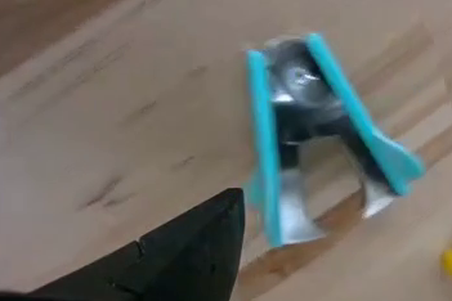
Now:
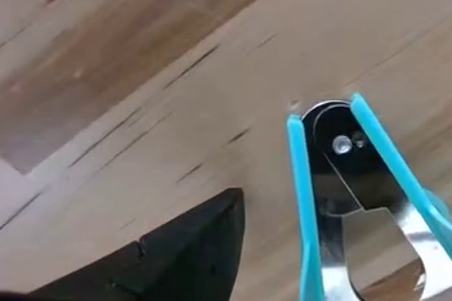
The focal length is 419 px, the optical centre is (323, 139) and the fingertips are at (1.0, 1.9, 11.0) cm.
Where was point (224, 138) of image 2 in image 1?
[181, 75]
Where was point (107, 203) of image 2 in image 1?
[49, 145]
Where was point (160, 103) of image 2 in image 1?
[113, 36]
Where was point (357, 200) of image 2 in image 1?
[311, 129]
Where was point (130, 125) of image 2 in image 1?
[80, 58]
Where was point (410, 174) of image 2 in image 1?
[359, 106]
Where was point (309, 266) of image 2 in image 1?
[271, 194]
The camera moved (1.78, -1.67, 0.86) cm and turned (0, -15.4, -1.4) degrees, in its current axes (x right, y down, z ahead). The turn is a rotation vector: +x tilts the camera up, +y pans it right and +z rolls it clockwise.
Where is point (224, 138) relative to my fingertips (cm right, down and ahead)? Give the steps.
In image 1: (181, 75)
Lens distortion: small
Corrected for the turn = (181, 75) rotated by (0, 15.4, 1.4) degrees = (300, 76)
Shift in x = 300 − 224 = 76 px
Pixels from centre = 300 − 323 = -23 px
Depth = (focal length × move right − pixels from centre × move ahead) / shift = (419 × 1.78 − (-23) × 0.86) / 76 = (745.82 − (-19.78)) / 76 = 765.6 / 76 = 10.1 cm
Right of the camera = (x − centre x) × depth / focal length = (224 − 323) × 10.1 / 419 = -2.4 cm
Down from the camera = (y − centre y) × depth / focal length = (138 − 139) × 10.1 / 419 = 0.0 cm
Offset = (right, down, depth) − fingertips = (-2.4, 0.0, 10.1) − (1.0, 1.9, 11.0) = (-3.4, -1.9, -0.9) cm
Is that point where the fingertips would close? no
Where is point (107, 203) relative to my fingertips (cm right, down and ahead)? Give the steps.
In image 1: (49, 145)
Lens distortion: small
Corrected for the turn = (49, 145) rotated by (0, 15.4, 1.4) degrees = (189, 140)
Shift in x = 189 − 107 = 82 px
Pixels from centre = 189 − 323 = -134 px
Depth = (focal length × move right − pixels from centre × move ahead) / shift = (419 × 1.78 − (-134) × 0.86) / 82 = (745.82 − (-115.24)) / 82 = 861.06 / 82 = 10.5 cm
Right of the camera = (x − centre x) × depth / focal length = (107 − 323) × 10.5 / 419 = -5.4 cm
Down from the camera = (y − centre y) × depth / focal length = (203 − 139) × 10.5 / 419 = 1.6 cm
Offset = (right, down, depth) − fingertips = (-5.4, 1.6, 10.5) − (1.0, 1.9, 11.0) = (-6.4, -0.3, -0.5) cm
Is that point where the fingertips would close? no
